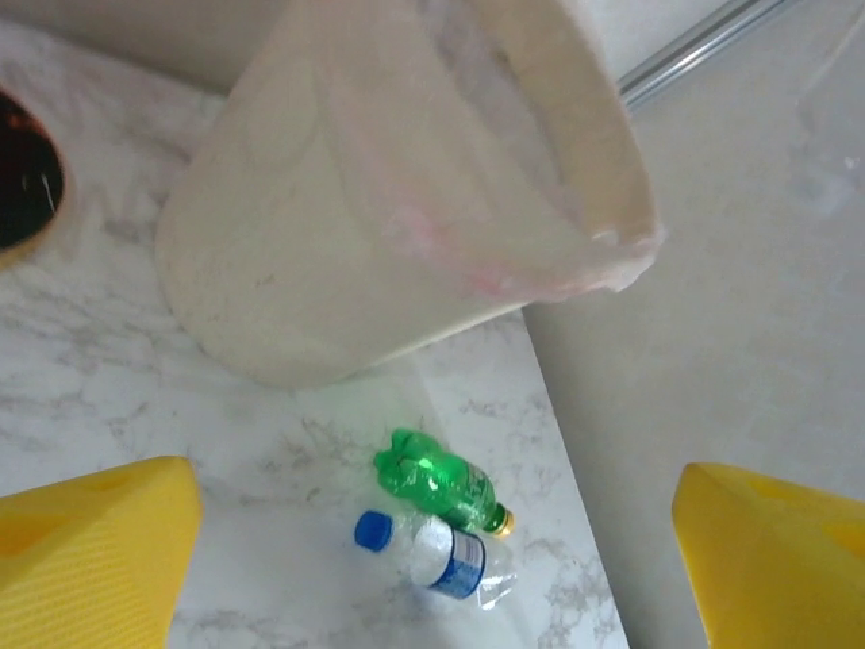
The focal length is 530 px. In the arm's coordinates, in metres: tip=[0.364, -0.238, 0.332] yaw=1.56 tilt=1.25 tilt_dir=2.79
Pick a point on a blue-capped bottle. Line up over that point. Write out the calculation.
Blue-capped bottle: pixel (434, 555)
Where the gripper would land: (22, 604)
Gap right in the picture ~ 0.266 m
Gap up in the picture ~ 0.057 m
Picture right, in the arm's axes = (cos(yaw), sin(yaw)) = (cos(1.56), sin(1.56)) = (0.011, 1.000)
Picture up, in the arm's axes = (-sin(yaw), cos(yaw)) = (-1.000, 0.011)
Move = gap right * picture right + gap up * picture up = 0.266 * (0.011, 1.000) + 0.057 * (-1.000, 0.011) = (-0.054, 0.267) m
Target = tip + move = (0.364, -0.238) + (-0.054, 0.267) = (0.310, 0.029) m
Distance to move = sqrt((-0.054)**2 + 0.267**2) = 0.272 m
Lined up before the move (within 0.02 m)? 0.272 >= 0.02, so no
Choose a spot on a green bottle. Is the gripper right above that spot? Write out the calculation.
Green bottle: pixel (439, 475)
Where the gripper would land: (22, 604)
Gap right in the picture ~ 0.260 m
Gap up in the picture ~ 0.121 m
Picture right, in the arm's axes = (cos(yaw), sin(yaw)) = (cos(1.56), sin(1.56)) = (0.011, 1.000)
Picture up, in the arm's axes = (-sin(yaw), cos(yaw)) = (-1.000, 0.011)
Move = gap right * picture right + gap up * picture up = 0.260 * (0.011, 1.000) + 0.121 * (-1.000, 0.011) = (-0.118, 0.261) m
Target = tip + move = (0.364, -0.238) + (-0.118, 0.261) = (0.246, 0.023) m
Distance to move = sqrt((-0.118)**2 + 0.261**2) = 0.286 m
Lined up (within 0.02 m)? 0.286 >= 0.02, so no
